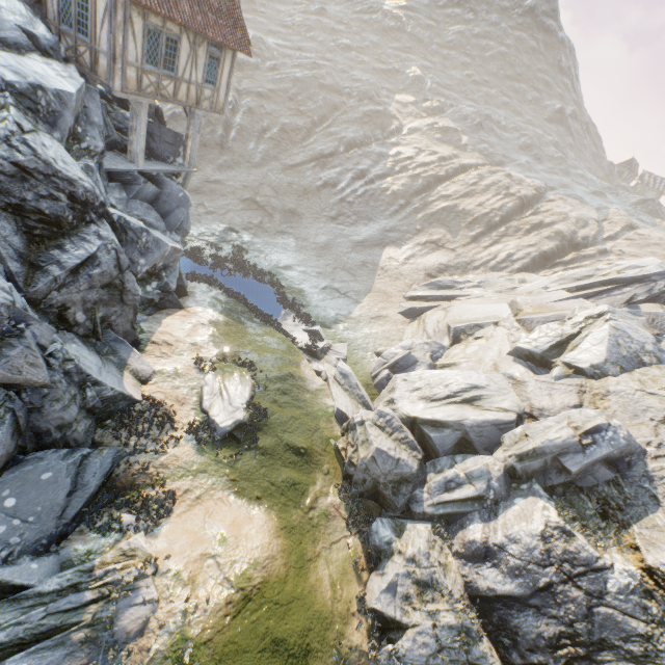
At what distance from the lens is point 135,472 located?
984 cm

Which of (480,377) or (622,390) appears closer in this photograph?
(622,390)

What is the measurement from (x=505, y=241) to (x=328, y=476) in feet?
104

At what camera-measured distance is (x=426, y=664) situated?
925cm

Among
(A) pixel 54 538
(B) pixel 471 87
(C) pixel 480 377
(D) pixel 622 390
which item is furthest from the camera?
(B) pixel 471 87

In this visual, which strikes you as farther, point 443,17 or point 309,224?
point 443,17

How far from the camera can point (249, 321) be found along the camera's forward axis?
20.5 m

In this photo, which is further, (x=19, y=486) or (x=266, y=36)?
(x=266, y=36)

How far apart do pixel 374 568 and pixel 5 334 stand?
40.4 ft

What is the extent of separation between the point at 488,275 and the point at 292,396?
23777mm

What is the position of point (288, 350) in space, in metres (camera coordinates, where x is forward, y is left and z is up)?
(18.92, 2.51, -1.03)

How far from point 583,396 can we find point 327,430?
1128cm

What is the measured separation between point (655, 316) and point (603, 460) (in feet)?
38.3

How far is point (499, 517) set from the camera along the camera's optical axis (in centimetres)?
1172

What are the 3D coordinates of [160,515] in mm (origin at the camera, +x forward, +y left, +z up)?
(9172, 4744, -5059)

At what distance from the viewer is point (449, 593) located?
10.1m

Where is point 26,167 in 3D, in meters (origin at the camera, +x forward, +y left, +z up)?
(8.57, 7.89, 4.24)

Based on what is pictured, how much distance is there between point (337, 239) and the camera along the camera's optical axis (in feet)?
107

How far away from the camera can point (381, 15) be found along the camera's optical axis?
70062 millimetres

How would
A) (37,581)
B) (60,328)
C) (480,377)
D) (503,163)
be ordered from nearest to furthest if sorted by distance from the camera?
(37,581)
(60,328)
(480,377)
(503,163)

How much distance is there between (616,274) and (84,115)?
29688mm

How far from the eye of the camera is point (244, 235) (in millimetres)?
28922

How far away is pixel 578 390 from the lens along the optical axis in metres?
14.7
